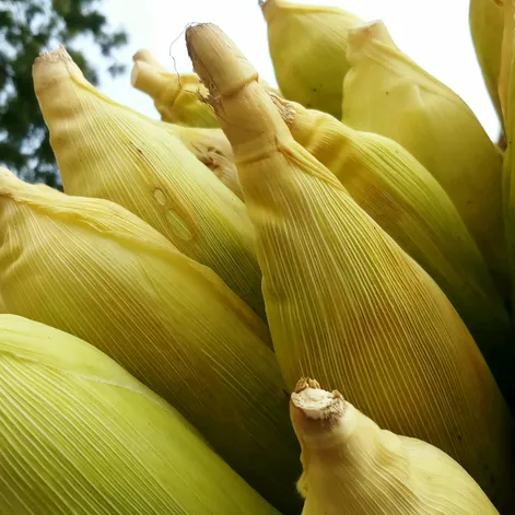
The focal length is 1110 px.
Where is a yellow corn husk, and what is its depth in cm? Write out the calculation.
Position in the image: (429, 133)
Edge pixels: (350, 31), (505, 284)
Span in pixels = sqrt((505 - 350)^2 + (284 - 31)^2) = 297 px
Actual span ≈ 13.5 cm
Distance = focal length * actual span / span in pixels = 1110 * 13.5 / 297 = 50.5 cm
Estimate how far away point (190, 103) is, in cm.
62.0
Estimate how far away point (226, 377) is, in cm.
42.6
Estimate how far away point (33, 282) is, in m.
0.427
